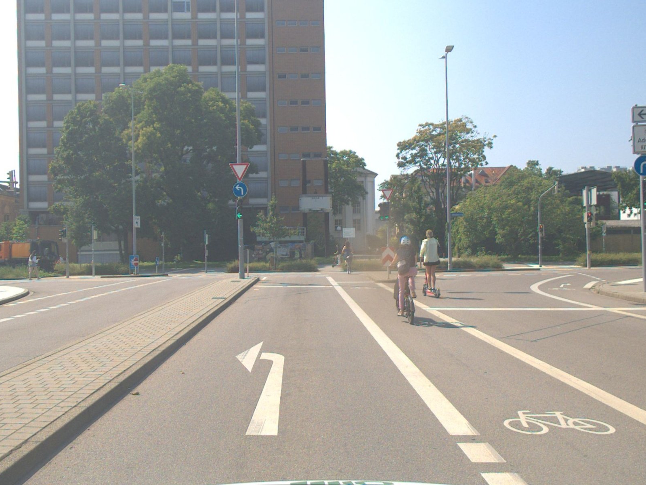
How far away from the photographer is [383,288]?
881 inches

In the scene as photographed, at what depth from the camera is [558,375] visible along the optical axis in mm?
7821

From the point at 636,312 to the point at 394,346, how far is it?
7.93 meters

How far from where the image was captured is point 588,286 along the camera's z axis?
2334cm

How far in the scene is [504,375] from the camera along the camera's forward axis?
782 cm

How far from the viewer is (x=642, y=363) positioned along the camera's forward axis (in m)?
8.67

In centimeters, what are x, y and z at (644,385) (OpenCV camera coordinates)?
(352, 149, 724)

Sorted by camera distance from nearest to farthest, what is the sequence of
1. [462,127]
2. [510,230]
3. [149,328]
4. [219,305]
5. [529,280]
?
[149,328]
[219,305]
[529,280]
[510,230]
[462,127]

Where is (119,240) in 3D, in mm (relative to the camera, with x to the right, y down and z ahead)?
(-21753, -217, 69176)

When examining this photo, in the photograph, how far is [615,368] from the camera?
8.27 meters

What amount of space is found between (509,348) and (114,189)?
57.7m

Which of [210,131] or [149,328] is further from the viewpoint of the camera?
[210,131]

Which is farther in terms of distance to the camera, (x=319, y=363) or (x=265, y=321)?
(x=265, y=321)

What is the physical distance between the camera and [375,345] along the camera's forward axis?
9.89 m

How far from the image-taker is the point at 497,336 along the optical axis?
433 inches

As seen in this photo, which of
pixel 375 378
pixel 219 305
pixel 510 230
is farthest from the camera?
pixel 510 230

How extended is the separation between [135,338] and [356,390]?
4200 mm

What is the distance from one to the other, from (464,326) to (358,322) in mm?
1988

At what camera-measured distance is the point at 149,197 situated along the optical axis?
204 ft

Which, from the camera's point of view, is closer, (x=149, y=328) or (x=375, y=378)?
(x=375, y=378)

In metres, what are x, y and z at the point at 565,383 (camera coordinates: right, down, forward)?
(2.69, 1.49, 7.32)

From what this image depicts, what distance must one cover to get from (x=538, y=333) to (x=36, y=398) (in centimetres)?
840

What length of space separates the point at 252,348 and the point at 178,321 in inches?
107
